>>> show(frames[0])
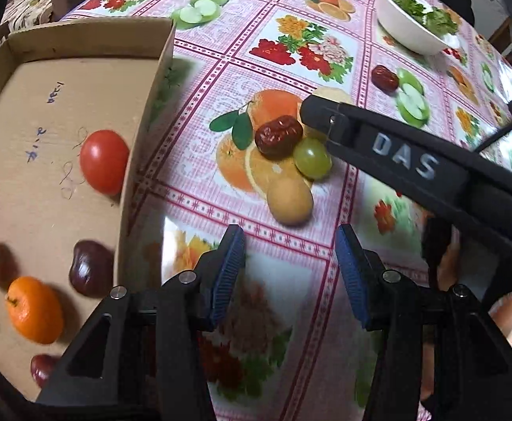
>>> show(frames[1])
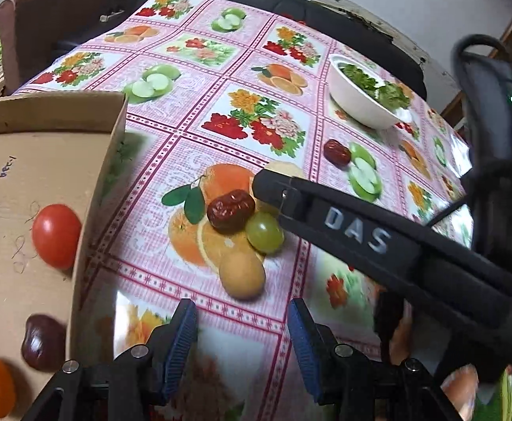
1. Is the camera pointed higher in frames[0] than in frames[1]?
no
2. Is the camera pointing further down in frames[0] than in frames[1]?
yes
